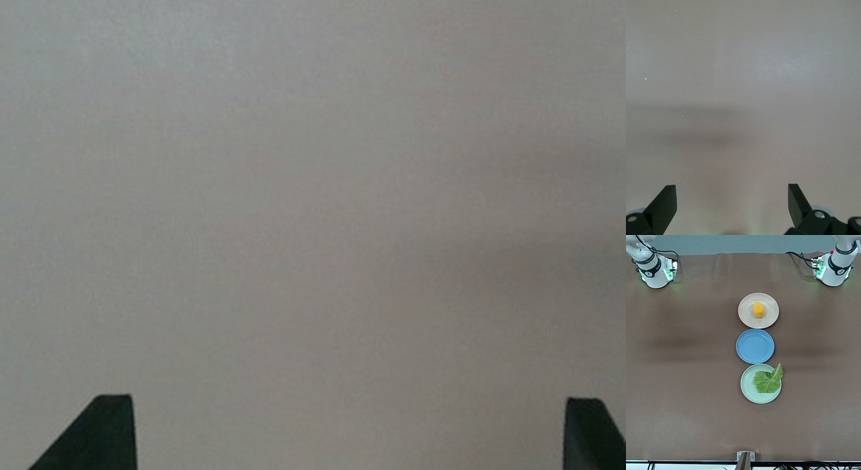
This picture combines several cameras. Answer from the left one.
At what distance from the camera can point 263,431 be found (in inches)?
26.85

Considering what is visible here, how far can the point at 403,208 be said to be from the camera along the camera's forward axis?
621 mm

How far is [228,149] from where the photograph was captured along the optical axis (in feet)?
2.068

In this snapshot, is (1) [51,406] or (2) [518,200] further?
(1) [51,406]

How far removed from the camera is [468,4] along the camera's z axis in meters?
0.579

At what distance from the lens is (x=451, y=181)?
2.005 ft

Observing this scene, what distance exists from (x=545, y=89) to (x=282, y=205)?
0.802ft

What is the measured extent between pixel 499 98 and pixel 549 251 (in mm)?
138

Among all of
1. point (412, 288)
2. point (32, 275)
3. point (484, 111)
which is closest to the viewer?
point (484, 111)

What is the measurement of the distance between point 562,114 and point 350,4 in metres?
0.200

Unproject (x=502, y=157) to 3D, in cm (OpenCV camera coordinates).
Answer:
(16.1, -6.6, 60.1)

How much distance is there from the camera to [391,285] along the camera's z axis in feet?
2.091

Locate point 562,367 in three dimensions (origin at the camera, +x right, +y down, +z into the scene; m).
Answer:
(0.221, 0.116, 0.634)

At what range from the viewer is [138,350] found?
680mm

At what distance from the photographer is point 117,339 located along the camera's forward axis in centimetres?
68.0

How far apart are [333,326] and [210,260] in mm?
123

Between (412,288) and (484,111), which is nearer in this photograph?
(484,111)

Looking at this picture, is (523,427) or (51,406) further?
(51,406)

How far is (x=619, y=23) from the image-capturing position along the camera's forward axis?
1.858ft

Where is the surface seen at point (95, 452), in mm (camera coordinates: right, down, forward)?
(-39, 39, 141)

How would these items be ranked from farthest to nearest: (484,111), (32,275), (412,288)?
(32,275) → (412,288) → (484,111)

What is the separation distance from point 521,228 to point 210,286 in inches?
10.87

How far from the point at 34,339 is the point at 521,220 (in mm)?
443
